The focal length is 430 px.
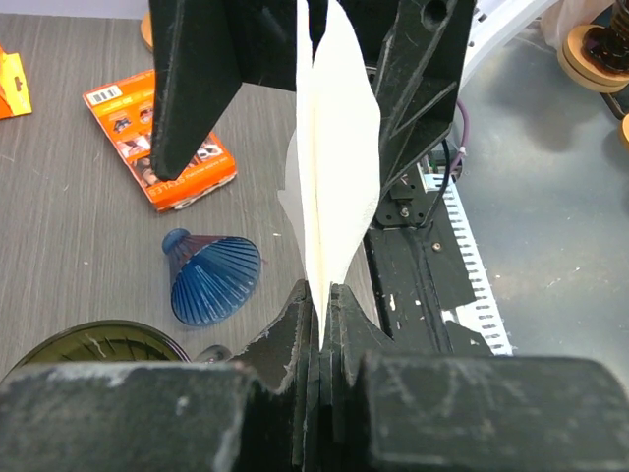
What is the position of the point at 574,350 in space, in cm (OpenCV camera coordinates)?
(28.6, 12.6, 45.3)

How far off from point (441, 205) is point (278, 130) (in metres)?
0.23

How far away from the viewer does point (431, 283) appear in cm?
46.8

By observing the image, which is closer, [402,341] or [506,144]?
[402,341]

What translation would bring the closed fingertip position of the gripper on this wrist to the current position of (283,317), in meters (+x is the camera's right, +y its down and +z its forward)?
(-0.010, 0.001, -0.045)

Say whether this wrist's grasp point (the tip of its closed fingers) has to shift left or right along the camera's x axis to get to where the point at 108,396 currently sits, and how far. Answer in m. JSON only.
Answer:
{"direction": "left", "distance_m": 0.018}

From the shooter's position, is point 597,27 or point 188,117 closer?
point 188,117

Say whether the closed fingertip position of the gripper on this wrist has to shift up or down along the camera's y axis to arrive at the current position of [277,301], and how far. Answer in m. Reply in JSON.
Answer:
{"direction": "down", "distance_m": 0.049}

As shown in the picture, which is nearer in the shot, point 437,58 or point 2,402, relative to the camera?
point 2,402

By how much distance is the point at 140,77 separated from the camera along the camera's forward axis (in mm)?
522

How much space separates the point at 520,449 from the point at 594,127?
0.74 m

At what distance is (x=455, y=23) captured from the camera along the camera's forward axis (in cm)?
16.0

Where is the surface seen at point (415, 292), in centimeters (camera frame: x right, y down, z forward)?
(11.1, 6.2, 46.1)

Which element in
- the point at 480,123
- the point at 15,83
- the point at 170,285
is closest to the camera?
the point at 170,285

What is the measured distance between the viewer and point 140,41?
23.00 inches

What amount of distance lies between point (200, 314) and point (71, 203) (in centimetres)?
19.4

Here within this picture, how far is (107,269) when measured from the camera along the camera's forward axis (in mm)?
432

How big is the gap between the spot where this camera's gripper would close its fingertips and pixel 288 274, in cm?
30.7

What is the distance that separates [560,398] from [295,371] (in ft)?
0.17

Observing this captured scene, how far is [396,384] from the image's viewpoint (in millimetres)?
37

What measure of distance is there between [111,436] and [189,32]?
0.601 ft

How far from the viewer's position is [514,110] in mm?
616

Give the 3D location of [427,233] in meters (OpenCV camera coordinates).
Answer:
(0.133, -0.003, 0.495)

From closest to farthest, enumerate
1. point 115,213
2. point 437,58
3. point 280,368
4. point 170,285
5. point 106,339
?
point 280,368
point 437,58
point 106,339
point 170,285
point 115,213

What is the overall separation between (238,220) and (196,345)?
142 mm

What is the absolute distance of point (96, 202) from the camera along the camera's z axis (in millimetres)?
466

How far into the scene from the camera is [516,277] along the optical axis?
485 mm
